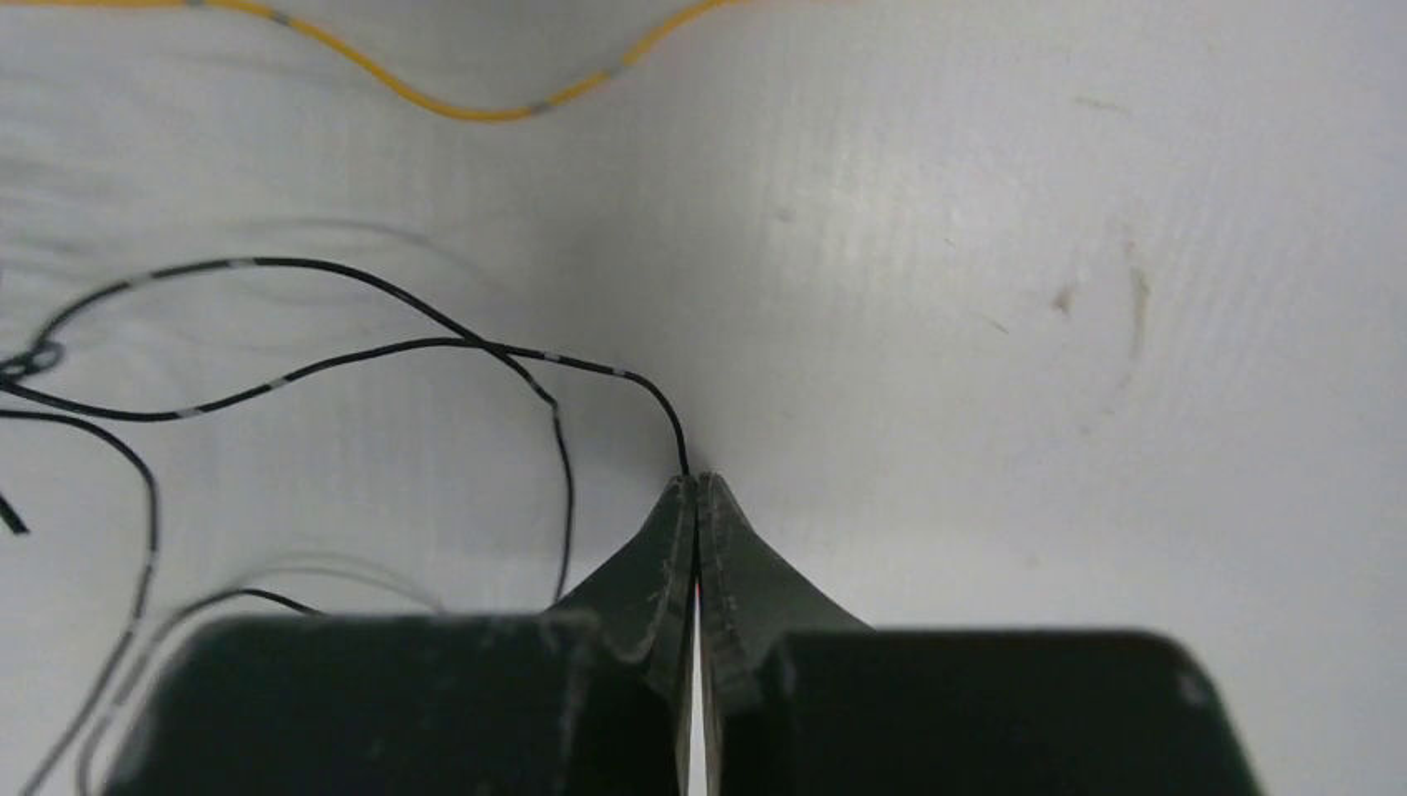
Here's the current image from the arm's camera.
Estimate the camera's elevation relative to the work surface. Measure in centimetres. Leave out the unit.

13.4

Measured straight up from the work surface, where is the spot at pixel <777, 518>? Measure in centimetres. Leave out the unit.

0.0

